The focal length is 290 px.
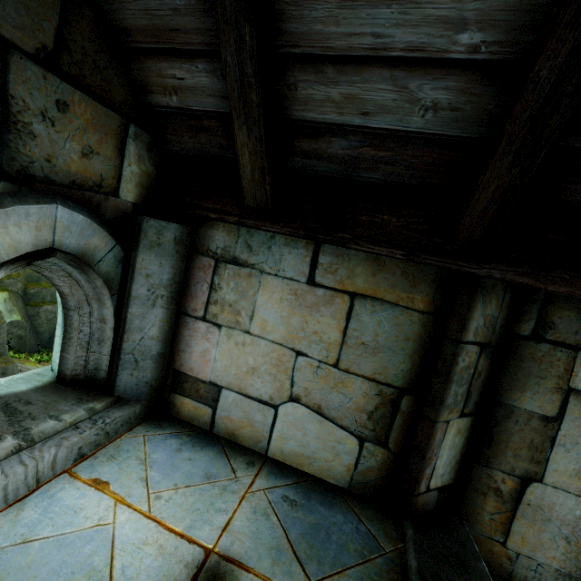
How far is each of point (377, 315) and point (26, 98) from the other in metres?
2.00

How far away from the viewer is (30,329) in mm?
22797

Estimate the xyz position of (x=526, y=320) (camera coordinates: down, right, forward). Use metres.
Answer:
(0.18, 1.42, 1.75)

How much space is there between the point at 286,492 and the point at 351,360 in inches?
33.8

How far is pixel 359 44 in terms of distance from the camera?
47.1 inches

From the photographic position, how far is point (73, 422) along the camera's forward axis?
5.40ft

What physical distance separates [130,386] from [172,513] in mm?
874

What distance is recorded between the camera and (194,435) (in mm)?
2018

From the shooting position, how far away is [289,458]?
6.36 ft

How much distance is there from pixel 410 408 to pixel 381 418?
182 millimetres

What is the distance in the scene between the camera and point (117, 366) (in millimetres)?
1943

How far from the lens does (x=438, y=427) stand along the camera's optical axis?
5.39ft

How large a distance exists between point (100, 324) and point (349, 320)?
5.30 ft

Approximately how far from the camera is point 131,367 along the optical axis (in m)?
1.96

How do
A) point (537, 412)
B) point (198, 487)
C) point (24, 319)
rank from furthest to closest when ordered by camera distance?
1. point (24, 319)
2. point (537, 412)
3. point (198, 487)

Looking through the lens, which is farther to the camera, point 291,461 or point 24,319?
point 24,319

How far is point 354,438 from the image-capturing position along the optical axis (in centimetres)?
181

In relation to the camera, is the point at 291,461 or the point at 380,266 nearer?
the point at 380,266

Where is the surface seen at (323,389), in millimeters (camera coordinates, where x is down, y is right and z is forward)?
(634, 211, 1853)

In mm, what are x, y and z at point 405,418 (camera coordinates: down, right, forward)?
(762, 681, 1724)

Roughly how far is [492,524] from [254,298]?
6.89 feet

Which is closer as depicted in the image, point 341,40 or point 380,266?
point 341,40

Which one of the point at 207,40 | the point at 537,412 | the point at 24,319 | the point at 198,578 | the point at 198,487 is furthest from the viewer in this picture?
the point at 24,319
